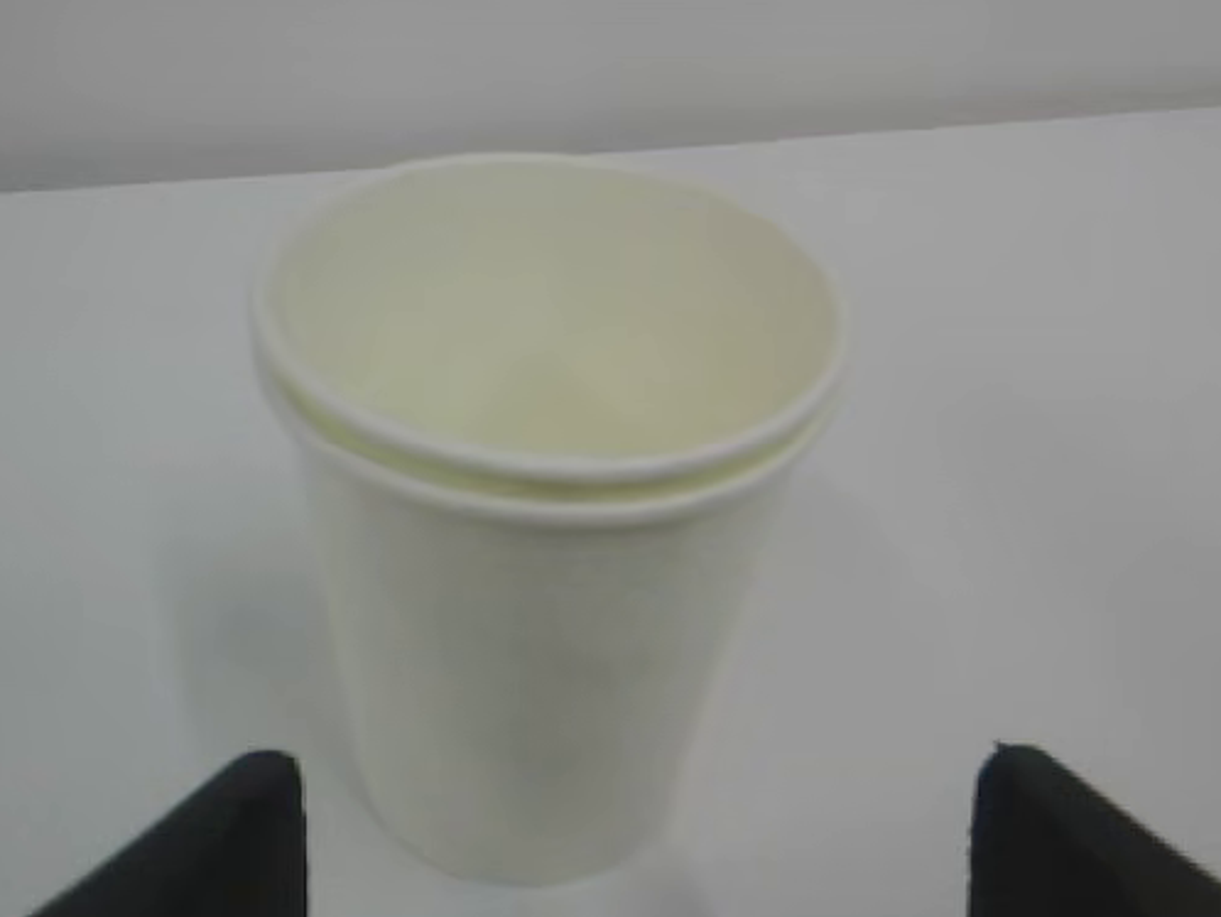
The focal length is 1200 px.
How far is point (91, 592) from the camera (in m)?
0.23
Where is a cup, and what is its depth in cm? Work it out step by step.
Pixel: (552, 371)
Endpoints: (365, 790), (615, 166)
Size in pixels = √((615 - 365)² + (790 - 166)²) = 672 px
Physical size ≈ 10.3 cm
Depth = focal length · physical size / size in pixels = 1200 · 10.3 / 672 = 18.4 cm
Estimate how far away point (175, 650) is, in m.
0.22
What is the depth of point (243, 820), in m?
0.10
